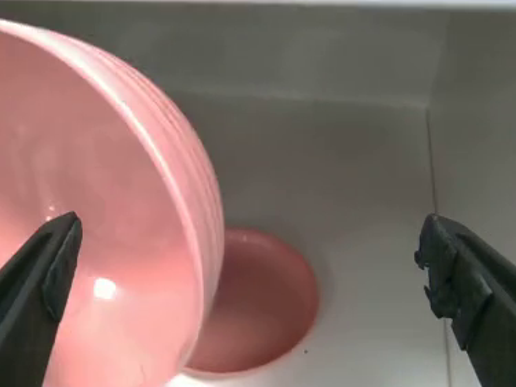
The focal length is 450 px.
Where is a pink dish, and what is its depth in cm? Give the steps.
Pixel: (263, 313)
Edges: (242, 372), (280, 241)
Size in pixels = √((280 − 242)² + (372 − 241)²) = 136 px
Physical size ≈ 11.8 cm
Distance from the camera = focal length × physical size ÷ size in pixels = 450 × 11.8 ÷ 136 = 39.0 cm
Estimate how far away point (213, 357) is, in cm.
35.1
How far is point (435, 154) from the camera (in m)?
0.461
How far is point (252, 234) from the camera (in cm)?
40.8
